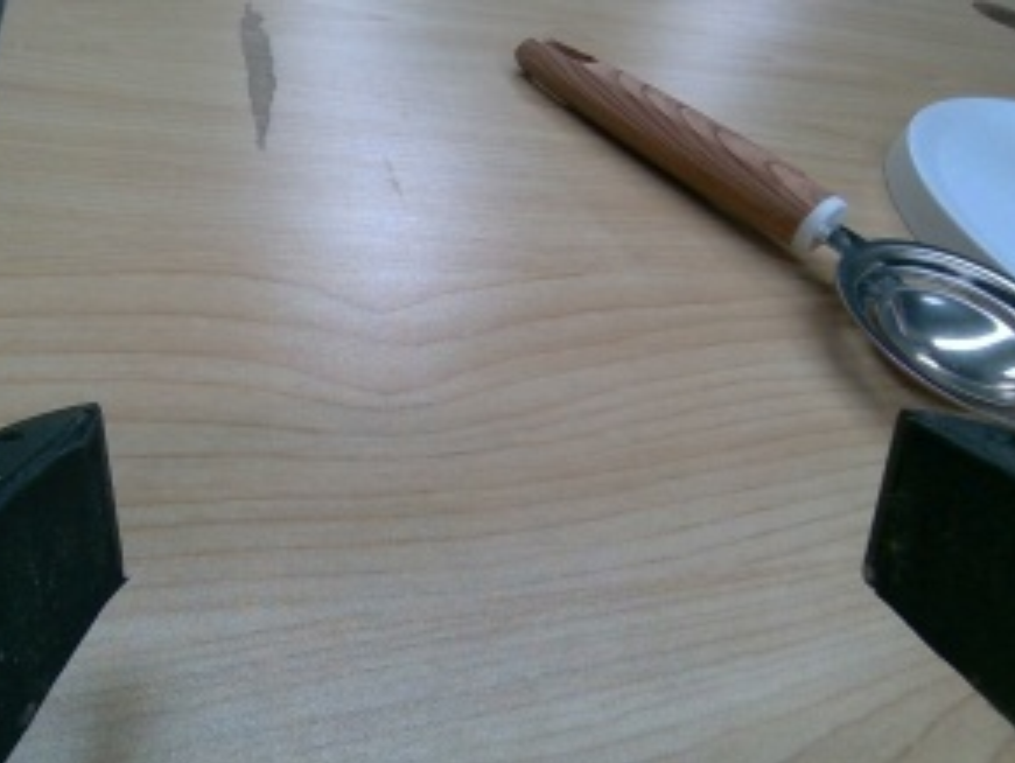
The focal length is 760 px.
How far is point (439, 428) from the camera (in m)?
0.152
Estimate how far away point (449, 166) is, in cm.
21.7
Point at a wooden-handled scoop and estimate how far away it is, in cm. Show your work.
Position in the image: (761, 190)
Edges: (660, 166), (694, 109)
Span in the image = √((694 - 660)² + (166 - 109)²) = 66 px
Real span ≈ 2.0 cm
Depth = focal length · real span / span in the image = 760 · 2.0 / 66 = 23.0 cm
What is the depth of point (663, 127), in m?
0.231
